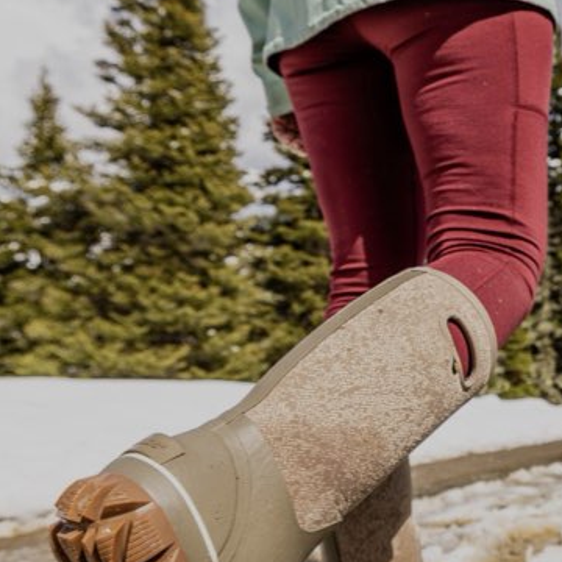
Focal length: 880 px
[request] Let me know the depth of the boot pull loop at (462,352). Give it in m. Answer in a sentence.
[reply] In this image, the depth of the boot pull loop at (462,352) is roughly 0.78 m.
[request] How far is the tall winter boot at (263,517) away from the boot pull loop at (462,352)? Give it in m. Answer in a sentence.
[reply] Measured point to point, the tall winter boot at (263,517) and the boot pull loop at (462,352) are 0.24 m apart.
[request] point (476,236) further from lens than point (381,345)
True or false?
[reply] true
